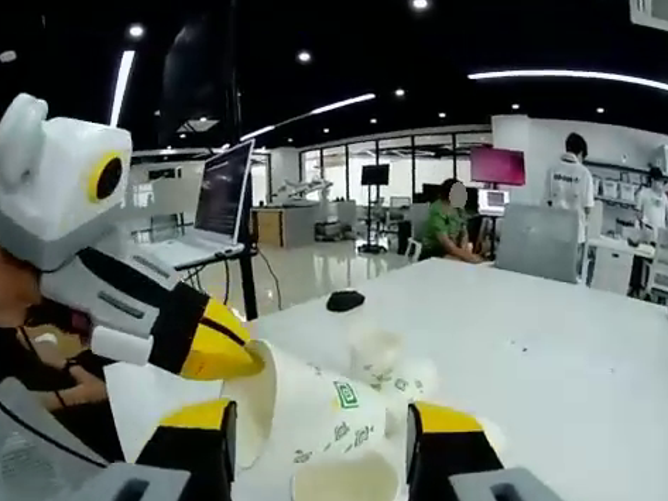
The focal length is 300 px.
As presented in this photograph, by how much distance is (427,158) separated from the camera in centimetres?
536.1

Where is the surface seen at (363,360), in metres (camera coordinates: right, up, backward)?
(0.039, -0.140, -0.361)

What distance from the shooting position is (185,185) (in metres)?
5.046

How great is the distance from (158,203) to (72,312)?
19.040 feet

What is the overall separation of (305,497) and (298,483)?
12 millimetres

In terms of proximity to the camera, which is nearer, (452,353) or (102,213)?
(102,213)

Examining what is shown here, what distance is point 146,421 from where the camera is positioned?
0.950 ft

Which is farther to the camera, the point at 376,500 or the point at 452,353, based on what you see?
the point at 452,353

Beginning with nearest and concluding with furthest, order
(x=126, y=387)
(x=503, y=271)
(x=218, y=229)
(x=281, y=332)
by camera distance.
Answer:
(x=126, y=387), (x=281, y=332), (x=218, y=229), (x=503, y=271)

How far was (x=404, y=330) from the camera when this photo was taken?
1.897ft

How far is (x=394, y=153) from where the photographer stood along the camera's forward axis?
5.478 m

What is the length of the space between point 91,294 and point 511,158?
128.38 inches

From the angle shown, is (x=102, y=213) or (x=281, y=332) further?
(x=281, y=332)

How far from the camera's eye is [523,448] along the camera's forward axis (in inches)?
9.54

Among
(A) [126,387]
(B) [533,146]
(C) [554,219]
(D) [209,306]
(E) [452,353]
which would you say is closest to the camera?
(D) [209,306]

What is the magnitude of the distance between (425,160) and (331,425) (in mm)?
5828

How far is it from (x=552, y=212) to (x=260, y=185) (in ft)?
16.291

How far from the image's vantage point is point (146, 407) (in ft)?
1.035

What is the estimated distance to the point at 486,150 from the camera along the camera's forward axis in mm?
2638

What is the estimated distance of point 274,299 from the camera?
2890 millimetres

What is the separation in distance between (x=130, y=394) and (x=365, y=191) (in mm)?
5313

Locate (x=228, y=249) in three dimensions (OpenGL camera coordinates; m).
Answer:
(-0.229, 0.004, -0.617)

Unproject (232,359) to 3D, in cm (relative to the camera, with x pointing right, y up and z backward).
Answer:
(-5.5, -5.9, -14.7)
